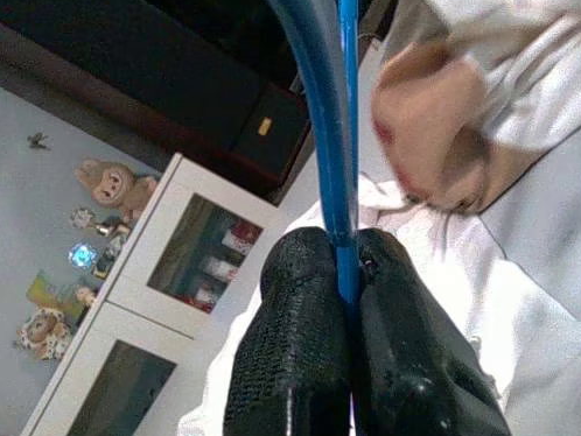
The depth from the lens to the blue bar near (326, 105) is 2.4in.
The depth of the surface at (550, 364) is 5.9in.
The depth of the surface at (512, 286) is 8.3in.
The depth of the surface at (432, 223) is 11.8in.
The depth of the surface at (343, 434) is 2.4in.
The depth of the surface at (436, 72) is 9.3in.
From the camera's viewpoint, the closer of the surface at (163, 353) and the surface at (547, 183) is the surface at (547, 183).
